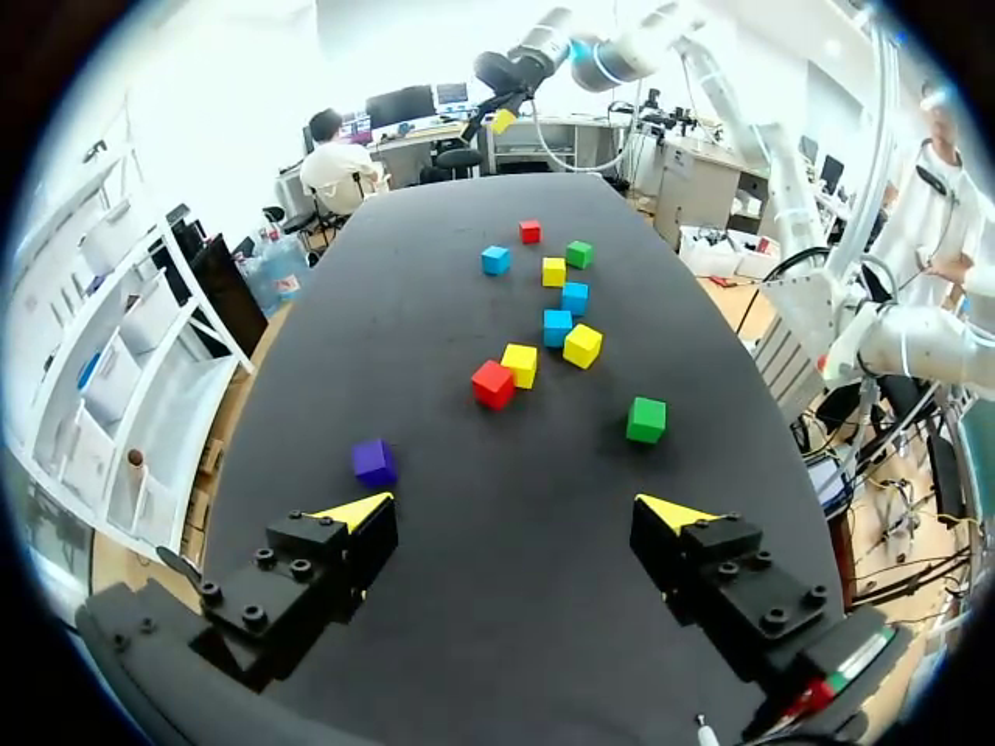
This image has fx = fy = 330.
Is a gripper opening of 71 mm too small to fit around the red cube at column 495, row 379? (yes/no)
No
Imagine someone sliding the green cube at column 647, row 412 over to the red cube at column 495, row 379. Right or left, in the image?
Left
Horizontal direction for moving the blue cube at column 557, row 322 to the purple cube at column 375, row 467? (left/right)
Left
To get to the purple cube at column 375, row 467, what vertical direction in the photo does the blue cube at column 557, row 322 need to move in?
Down
